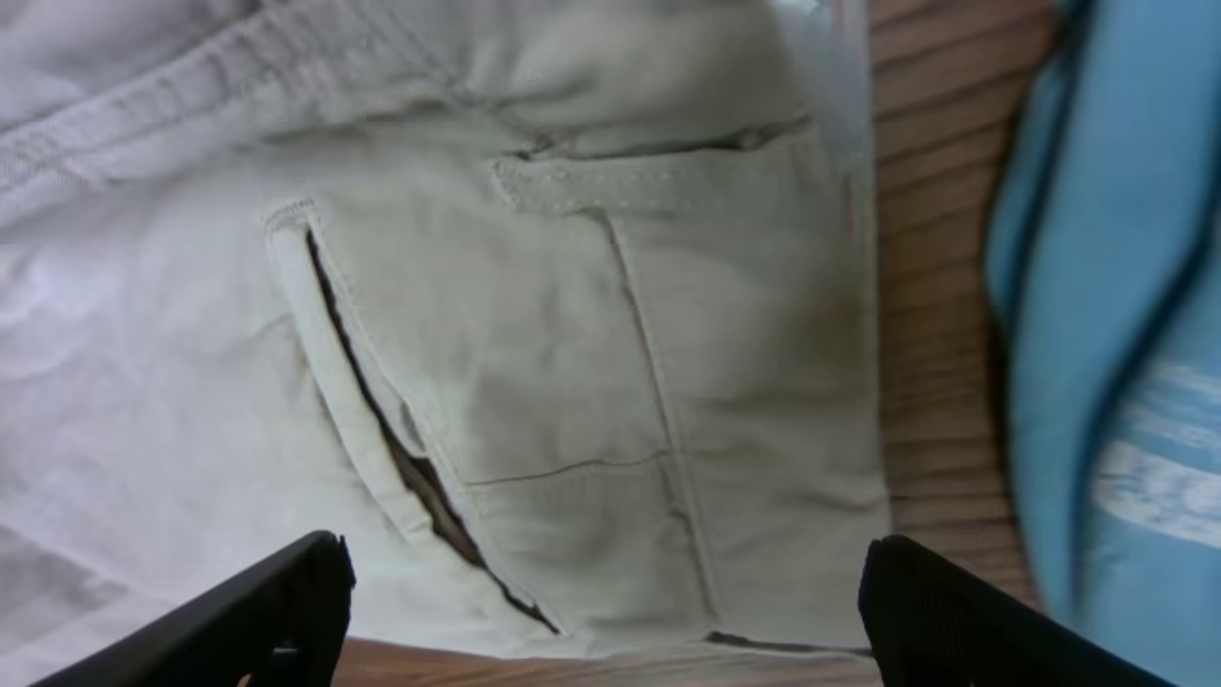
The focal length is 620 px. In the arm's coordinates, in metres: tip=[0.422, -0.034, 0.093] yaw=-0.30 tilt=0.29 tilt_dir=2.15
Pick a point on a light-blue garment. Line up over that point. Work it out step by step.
Light-blue garment: pixel (1103, 254)
Going straight down, the gripper lands at: (675, 383)
Offset right in the image ≈ 0.093 m
Offset up in the image ≈ 0.042 m
Image right, in the arm's axes = (cos(yaw), sin(yaw)) = (cos(-0.30), sin(-0.30)) = (0.955, -0.296)
Image up, in the arm's axes = (-sin(yaw), cos(yaw)) = (0.296, 0.955)
Move = offset right × image right + offset up × image up = 0.093 × (0.955, -0.296) + 0.042 × (0.296, 0.955) = (0.101, 0.013) m
New position = tip + move = (0.422, -0.034) + (0.101, 0.013) = (0.523, -0.021) m
Distance to move = √(0.101² + 0.013²) = 0.102 m
Lined up before the move (within 0.02 m)? 0.102 ≥ 0.02, so no
